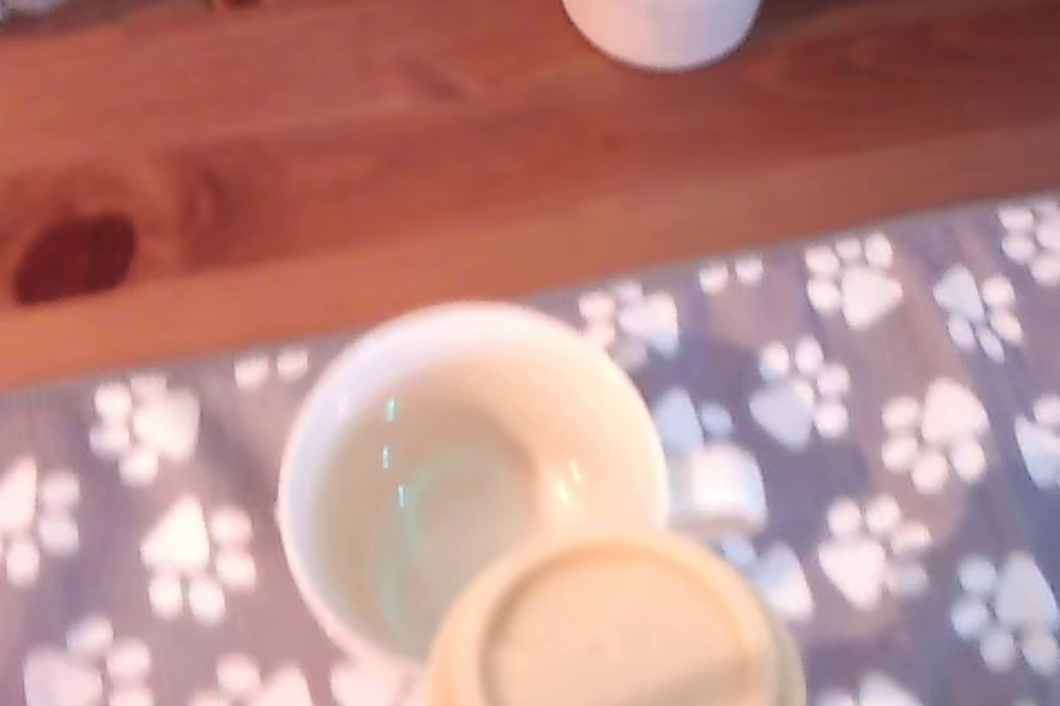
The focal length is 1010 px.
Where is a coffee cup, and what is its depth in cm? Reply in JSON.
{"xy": [468, 477], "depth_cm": 28.5}
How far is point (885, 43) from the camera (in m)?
0.34
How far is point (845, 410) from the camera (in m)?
0.30
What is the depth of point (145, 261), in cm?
30.4
